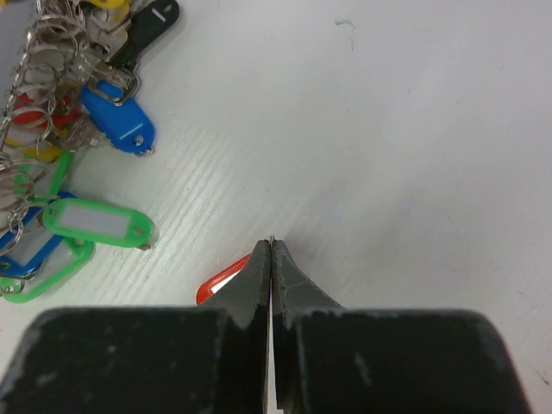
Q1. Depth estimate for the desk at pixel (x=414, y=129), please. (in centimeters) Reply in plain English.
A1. Its depth is about 17.5 centimetres.

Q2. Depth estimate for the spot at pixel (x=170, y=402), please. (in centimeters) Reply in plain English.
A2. Its depth is about 2.9 centimetres.

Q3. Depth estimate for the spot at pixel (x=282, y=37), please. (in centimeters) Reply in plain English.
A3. Its depth is about 17.9 centimetres.

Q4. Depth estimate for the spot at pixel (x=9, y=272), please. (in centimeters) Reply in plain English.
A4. Its depth is about 16.5 centimetres.

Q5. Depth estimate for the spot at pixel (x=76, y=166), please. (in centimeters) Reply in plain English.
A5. Its depth is about 17.8 centimetres.

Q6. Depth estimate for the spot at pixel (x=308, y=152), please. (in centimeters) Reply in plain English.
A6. Its depth is about 17.5 centimetres.

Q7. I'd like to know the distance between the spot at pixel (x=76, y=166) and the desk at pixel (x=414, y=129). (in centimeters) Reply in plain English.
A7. Straight line: 17.9 centimetres.

